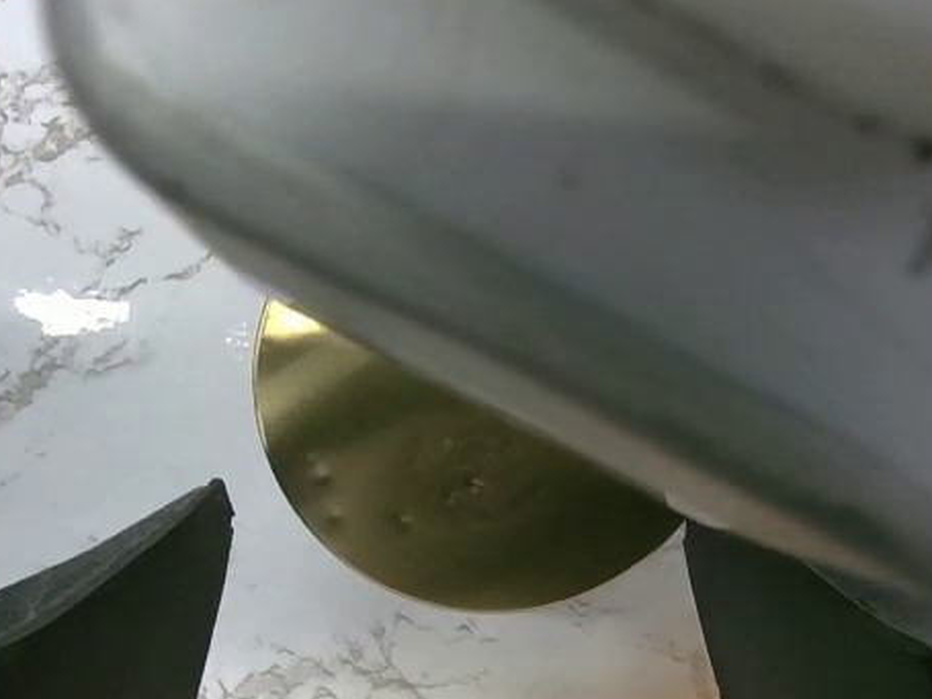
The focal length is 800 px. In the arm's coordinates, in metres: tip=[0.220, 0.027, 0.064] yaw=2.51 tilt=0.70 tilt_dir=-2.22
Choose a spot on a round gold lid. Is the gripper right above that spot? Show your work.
Round gold lid: at (451, 505)
Spot straight below the gripper: (453, 517)
Error right in the image ≈ 0.000 m
Error up in the image ≈ 0.005 m
Image right, in the arm's axes = (cos(yaw), sin(yaw)) = (cos(2.51), sin(2.51)) = (-0.807, 0.590)
Image up, in the arm's axes = (-sin(yaw), cos(yaw)) = (-0.590, -0.807)
Move = error right × image right + error up × image up = 0.000 × (-0.807, 0.590) + 0.005 × (-0.590, -0.807) = (-0.003, -0.004) m
Target = tip + move = (0.220, 0.027) + (-0.003, -0.004) = (0.217, 0.023) m
Length of the move = √((-0.003)² + (-0.004)²) = 0.005 m
Lined up (within 0.02 m)? 0.005 < 0.02, so yes
